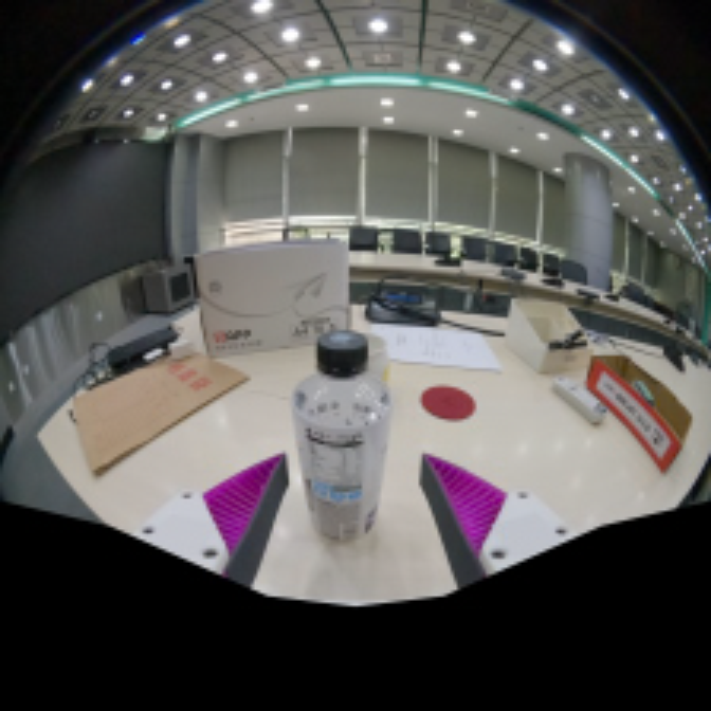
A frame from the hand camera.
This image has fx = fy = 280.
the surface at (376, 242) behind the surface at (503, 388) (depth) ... 406.2 cm.
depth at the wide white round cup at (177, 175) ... Wide white round cup not visible.
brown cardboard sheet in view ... Yes.
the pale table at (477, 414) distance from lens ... 39.6 cm.
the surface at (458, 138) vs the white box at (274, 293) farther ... The surface at (458, 138).
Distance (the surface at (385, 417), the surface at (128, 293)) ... 413.9 cm.
